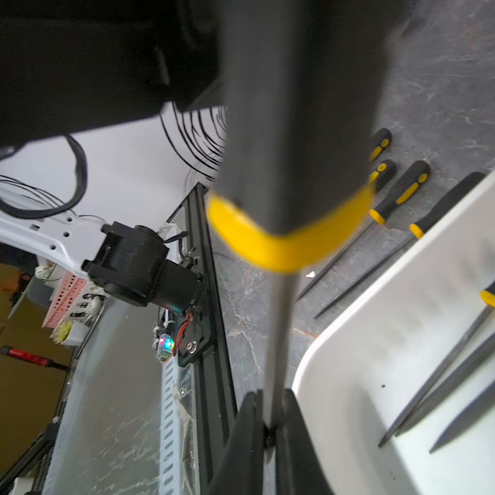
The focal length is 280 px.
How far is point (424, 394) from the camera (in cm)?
18.0
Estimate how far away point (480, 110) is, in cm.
24.6
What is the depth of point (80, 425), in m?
0.52
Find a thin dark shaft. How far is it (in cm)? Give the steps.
Position in the image: (486, 312)
Endpoints: (379, 446), (491, 306)
Apparent span = √((491 − 379)² + (446 − 306)²) = 179 px
Real span ≈ 11.2 cm
Distance from the camera = focal length × real span / apparent span = 280 × 11.2 / 179 = 17.5 cm
